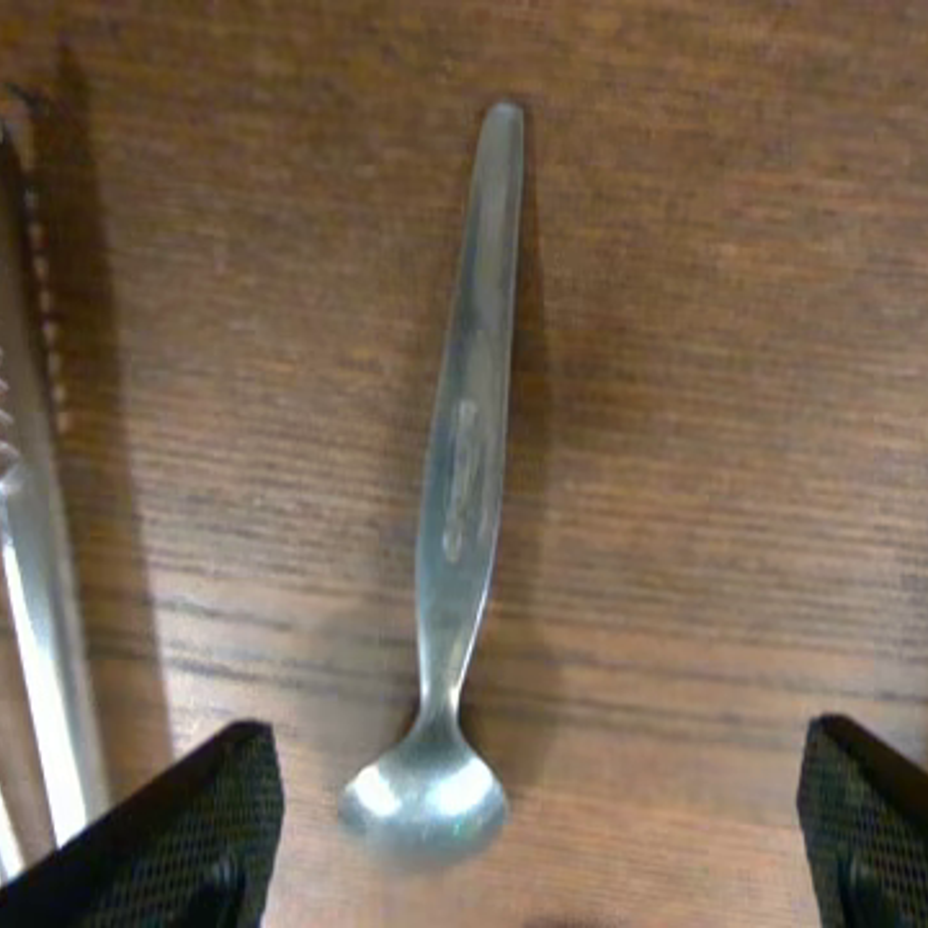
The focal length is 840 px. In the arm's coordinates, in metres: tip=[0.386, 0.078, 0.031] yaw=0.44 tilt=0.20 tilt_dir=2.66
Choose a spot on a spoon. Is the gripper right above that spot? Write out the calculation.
Spoon: at (426, 810)
Where the gripper would land: (573, 601)
Error right in the picture ≈ -0.025 m
Error up in the picture ≈ -0.040 m
Picture right, in the arm's axes = (cos(yaw), sin(yaw)) = (cos(0.44), sin(0.44)) = (0.905, 0.426)
Picture up, in the arm's axes = (-sin(yaw), cos(yaw)) = (-0.426, 0.905)
Move = error right * picture right + error up * picture up = -0.025 * (0.905, 0.426) + (-0.040) * (-0.426, 0.905) = (-0.006, -0.047) m
New position = tip + move = (0.386, 0.078) + (-0.006, -0.047) = (0.380, 0.031) m
Length of the move = sqrt((-0.006)^2 + (-0.047)^2) = 0.047 m
Lined up (within 0.02 m)? 0.047 >= 0.02, so no
